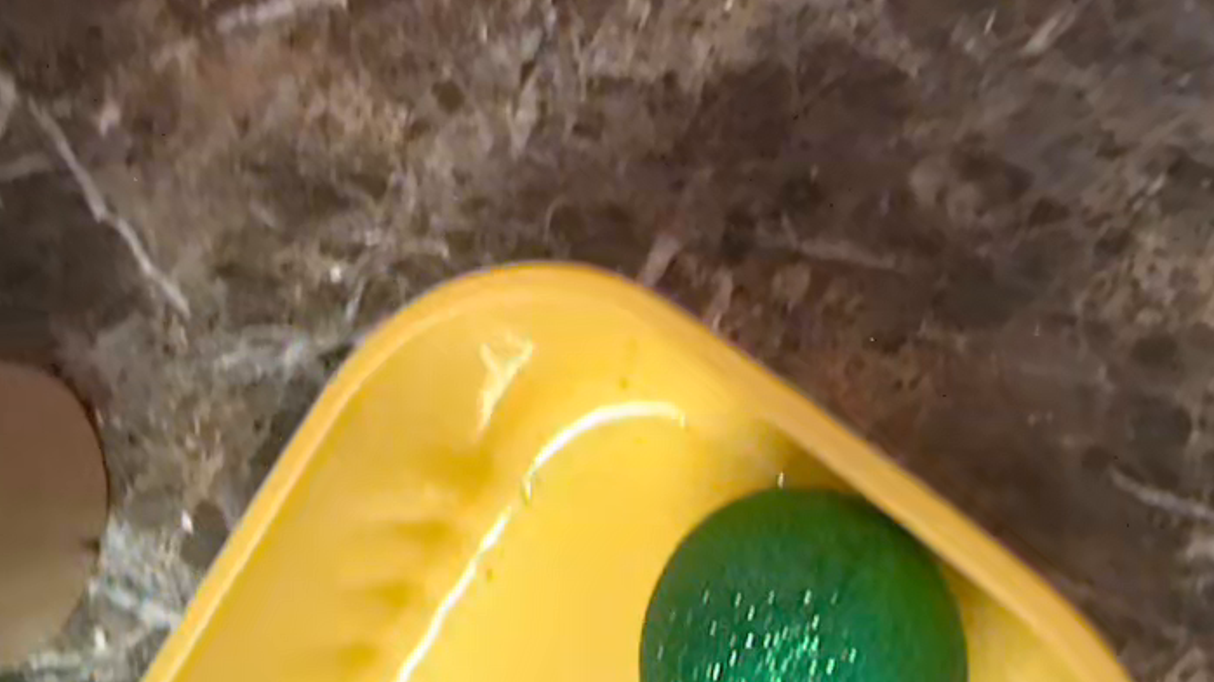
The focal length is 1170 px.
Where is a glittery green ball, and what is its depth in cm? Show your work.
Pixel: (804, 677)
Edges: (640, 668), (966, 668)
Size in pixels = 966 - 640 = 326 px
Physical size ≈ 5.4 cm
Distance from the camera = focal length · physical size / size in pixels = 1170 · 5.4 / 326 = 19.4 cm
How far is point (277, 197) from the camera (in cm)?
30.5
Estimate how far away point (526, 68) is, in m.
0.29
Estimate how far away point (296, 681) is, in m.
0.24
